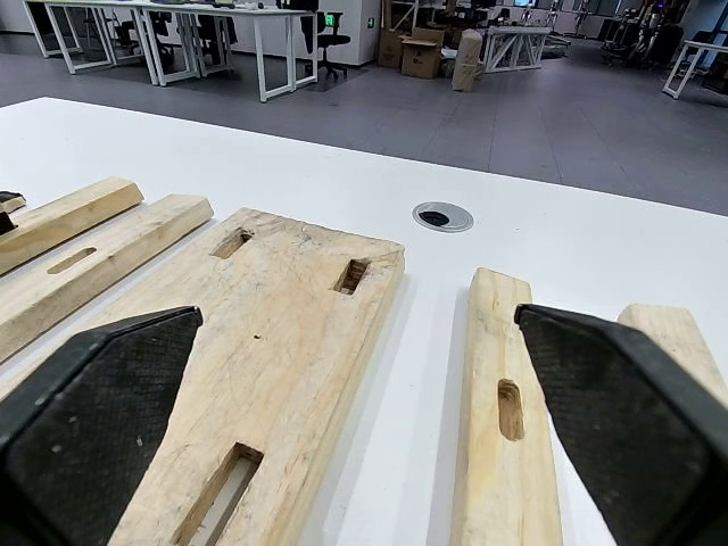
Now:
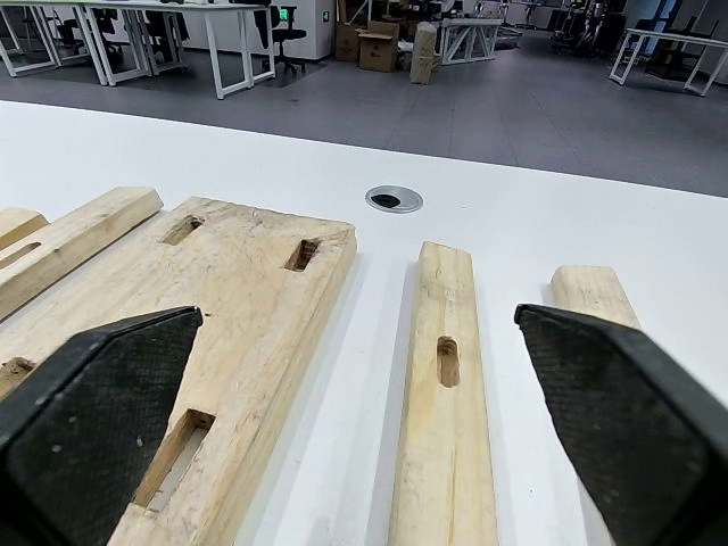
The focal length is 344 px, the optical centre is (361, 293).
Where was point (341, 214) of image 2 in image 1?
[388, 230]
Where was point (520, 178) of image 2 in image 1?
[578, 199]
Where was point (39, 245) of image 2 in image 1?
[94, 250]
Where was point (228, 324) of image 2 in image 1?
[277, 349]
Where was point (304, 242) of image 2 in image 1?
[352, 262]
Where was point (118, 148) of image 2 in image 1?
[171, 152]
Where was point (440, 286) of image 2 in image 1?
[499, 319]
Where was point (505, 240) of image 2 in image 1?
[564, 268]
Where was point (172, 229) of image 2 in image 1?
[222, 241]
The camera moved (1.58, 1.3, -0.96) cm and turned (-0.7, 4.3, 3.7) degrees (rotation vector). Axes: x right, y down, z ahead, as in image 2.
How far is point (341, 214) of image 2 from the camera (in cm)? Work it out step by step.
In image 1: (388, 230)
Lens distortion: small
Without the rotation = (388, 230) rotated by (0.7, -4.3, -3.7) degrees = (358, 225)
Shift in x = 358 − 341 = 17 px
Pixels from centre = 358 − 361 = -3 px
Depth = (focal length × move right − pixels from centre × move ahead) ÷ shift = (344 × 1.58 − (-3) × (-0.96)) ÷ 17 = (543.52 − 2.88) ÷ 17 = 540.64 ÷ 17 = 31.8 cm
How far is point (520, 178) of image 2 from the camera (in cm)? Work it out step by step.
In image 1: (578, 199)
Lens distortion: small
Without the rotation = (578, 199) rotated by (0.7, -4.3, -3.7) degrees = (538, 186)
Shift in x = 538 − 520 = 18 px
Pixels from centre = 538 − 361 = 177 px
Depth = (focal length × move right − pixels from centre × move ahead) ÷ shift = (344 × 1.58 − 177 × (-0.96)) ÷ 18 = (543.52 − (-169.92)) ÷ 18 = 713.44 ÷ 18 = 39.6 cm
